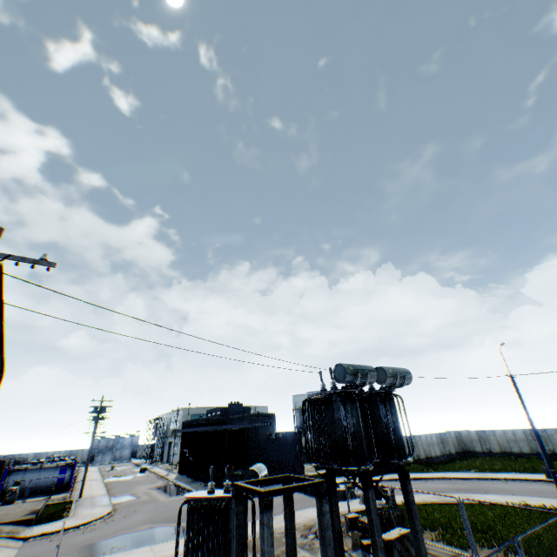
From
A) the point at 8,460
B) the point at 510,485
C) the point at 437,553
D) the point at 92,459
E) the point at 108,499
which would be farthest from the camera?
the point at 92,459

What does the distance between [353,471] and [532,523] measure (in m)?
10.9

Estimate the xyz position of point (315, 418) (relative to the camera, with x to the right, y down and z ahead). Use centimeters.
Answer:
(158, 596, 1189)

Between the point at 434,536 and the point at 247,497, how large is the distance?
10183mm

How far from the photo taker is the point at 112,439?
247 ft

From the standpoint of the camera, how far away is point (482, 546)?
13.2 metres

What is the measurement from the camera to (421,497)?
21.5 meters

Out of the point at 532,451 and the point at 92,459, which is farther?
the point at 92,459

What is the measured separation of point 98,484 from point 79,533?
76.9 feet

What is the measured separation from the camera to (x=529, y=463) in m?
32.0

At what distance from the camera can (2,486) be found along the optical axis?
104ft

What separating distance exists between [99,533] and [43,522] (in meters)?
6.89

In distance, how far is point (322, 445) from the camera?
11891 mm

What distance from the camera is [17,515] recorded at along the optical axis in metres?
21.3

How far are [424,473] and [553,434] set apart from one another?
1883 centimetres

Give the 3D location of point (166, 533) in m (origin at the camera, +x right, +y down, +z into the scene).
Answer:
(-7.08, 16.17, 17.62)

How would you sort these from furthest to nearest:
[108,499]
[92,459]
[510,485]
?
[92,459], [108,499], [510,485]

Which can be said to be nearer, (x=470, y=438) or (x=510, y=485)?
(x=510, y=485)

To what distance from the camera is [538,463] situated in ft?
102

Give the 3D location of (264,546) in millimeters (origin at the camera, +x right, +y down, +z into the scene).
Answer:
(-409, 7624, 7934)

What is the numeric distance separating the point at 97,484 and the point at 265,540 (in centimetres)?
4273

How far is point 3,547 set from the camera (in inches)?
639

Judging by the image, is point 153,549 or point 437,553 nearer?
point 437,553
